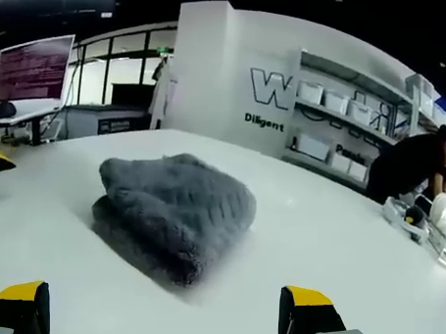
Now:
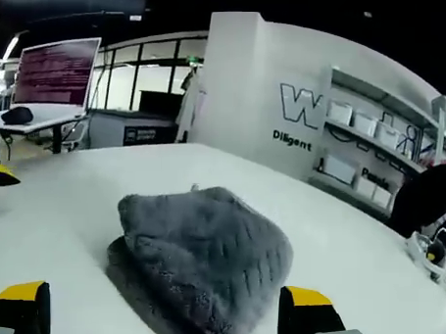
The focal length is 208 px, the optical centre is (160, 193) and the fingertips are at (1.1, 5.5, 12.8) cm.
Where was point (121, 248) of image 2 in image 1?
[104, 203]
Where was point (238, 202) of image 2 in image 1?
[202, 164]
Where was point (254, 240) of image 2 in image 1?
[215, 188]
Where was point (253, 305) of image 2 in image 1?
[218, 233]
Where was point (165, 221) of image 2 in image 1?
[139, 178]
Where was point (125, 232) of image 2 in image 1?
[107, 189]
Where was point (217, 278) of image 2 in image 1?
[184, 213]
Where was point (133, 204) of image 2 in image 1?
[112, 165]
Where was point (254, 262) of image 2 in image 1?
[216, 203]
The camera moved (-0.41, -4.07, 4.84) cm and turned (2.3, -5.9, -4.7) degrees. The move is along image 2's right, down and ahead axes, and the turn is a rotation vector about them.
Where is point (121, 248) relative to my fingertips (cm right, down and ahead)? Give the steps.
In image 1: (104, 203)
Lens distortion: small
Without the rotation = (104, 203) rotated by (-2.3, 5.9, 4.7) degrees = (125, 207)
Parallax in y = 207 - 248 = -41 px
Pixels from centre = 207 - 193 = 14 px
Depth = (focal length × move down - pixels from centre × move ahead) / parallax = (208 × (-4.07) - 14 × 4.84) / (-41) = (-846.56 - 67.76) / (-41) = -914.32 / (-41) = 22.3 cm
Right of the camera ≈ -4.4 cm
Down from the camera ≈ 6.1 cm
From the fingertips = (right, down, depth) - fingertips = (-4.4, 6.1, 22.3) - (1.1, 5.5, 12.8) = (-5.5, 0.6, 9.5) cm
Between the fingers? no
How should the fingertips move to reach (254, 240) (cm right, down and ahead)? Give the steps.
In image 1: (215, 188)
Lens distortion: too large to triangulate
Estimated depth ≈ 20.6 cm
Right of the camera ≈ 10.3 cm
Down from the camera ≈ 5.1 cm
From the fingertips = (right, down, depth) - fingertips = (10.3, 5.1, 20.6) - (1.1, 5.5, 12.8) = (9.2, -0.4, 7.8) cm
Between the fingers? no
